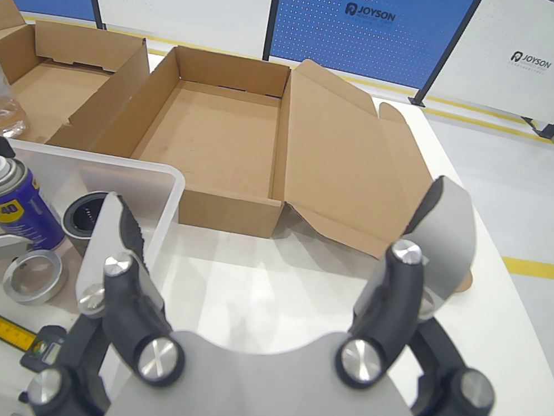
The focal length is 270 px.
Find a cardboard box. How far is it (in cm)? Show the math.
Position in the image: (254, 135)
Edges: (76, 112), (429, 173)
Size in pixels = sqrt((429 - 76)**2 + (173 - 112)**2) = 358 px
True size ~ 52.8 cm
Depth = focal length * true size / size in pixels = 270 * 52.8 / 358 = 39.8 cm
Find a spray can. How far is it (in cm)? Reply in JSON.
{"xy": [4, 186], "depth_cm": 19.5}
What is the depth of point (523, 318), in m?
0.297
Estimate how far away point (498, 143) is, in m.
2.131
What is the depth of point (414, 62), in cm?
222.6
